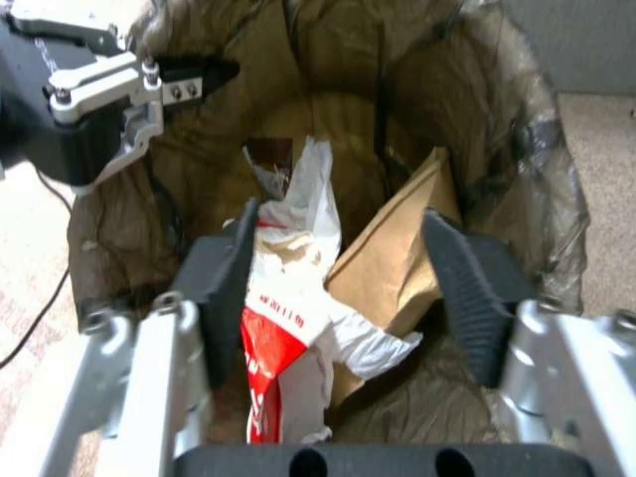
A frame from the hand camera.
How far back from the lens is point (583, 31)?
49 centimetres

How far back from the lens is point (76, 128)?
15 centimetres

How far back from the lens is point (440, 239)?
11 centimetres

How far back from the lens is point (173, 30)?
18 centimetres

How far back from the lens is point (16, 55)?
15 centimetres

